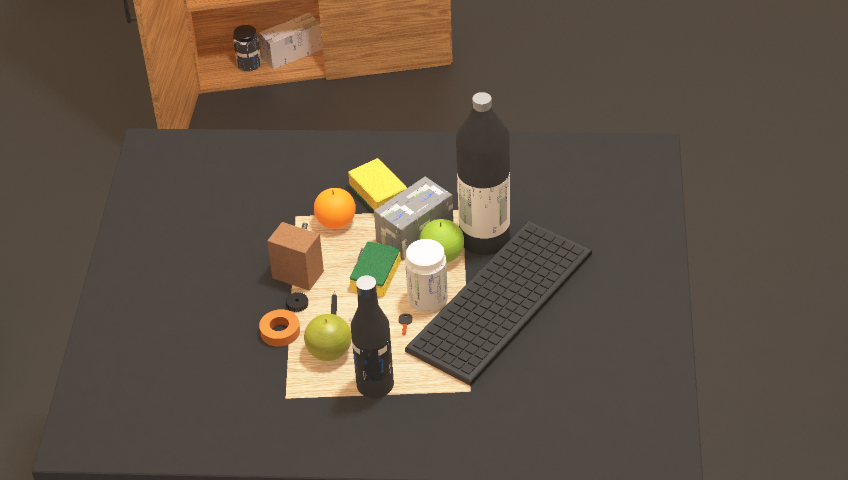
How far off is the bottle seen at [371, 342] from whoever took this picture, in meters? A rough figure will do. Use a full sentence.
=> The bottle seen at [371, 342] lies at roughly 2.7m from the camera.
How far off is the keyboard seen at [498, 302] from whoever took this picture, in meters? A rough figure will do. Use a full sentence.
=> The keyboard seen at [498, 302] lies at roughly 2.9m from the camera.
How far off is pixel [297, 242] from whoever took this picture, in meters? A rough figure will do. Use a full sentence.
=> Pixel [297, 242] lies at roughly 2.9m from the camera.
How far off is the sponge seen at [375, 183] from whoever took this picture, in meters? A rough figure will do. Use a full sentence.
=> The sponge seen at [375, 183] lies at roughly 3.1m from the camera.
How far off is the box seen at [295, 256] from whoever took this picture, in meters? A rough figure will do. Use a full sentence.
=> The box seen at [295, 256] lies at roughly 2.9m from the camera.
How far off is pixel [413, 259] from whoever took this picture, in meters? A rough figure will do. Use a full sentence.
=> Pixel [413, 259] lies at roughly 2.8m from the camera.
